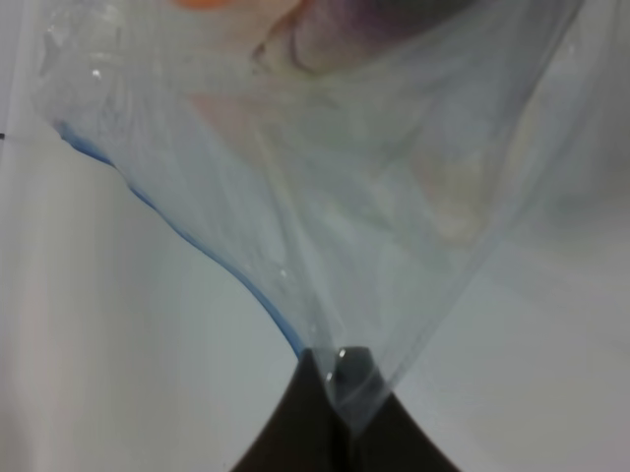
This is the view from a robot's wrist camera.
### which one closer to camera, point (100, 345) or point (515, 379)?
point (515, 379)

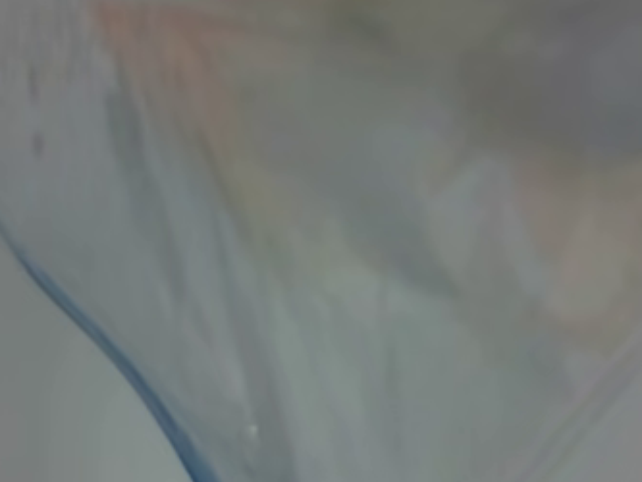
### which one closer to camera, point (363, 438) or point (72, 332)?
point (363, 438)

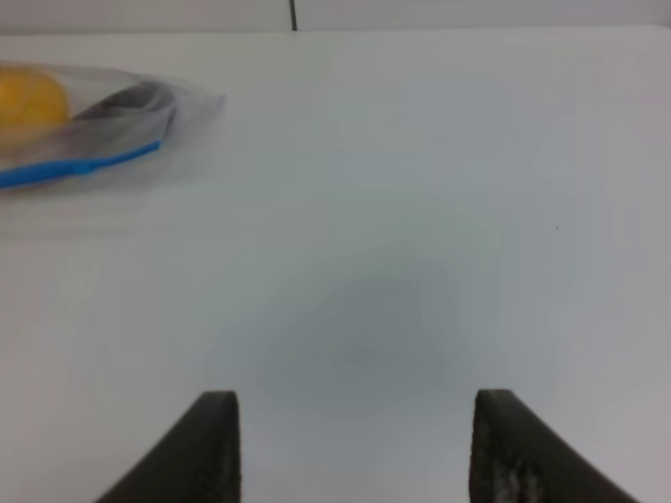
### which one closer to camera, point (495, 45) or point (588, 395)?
point (588, 395)

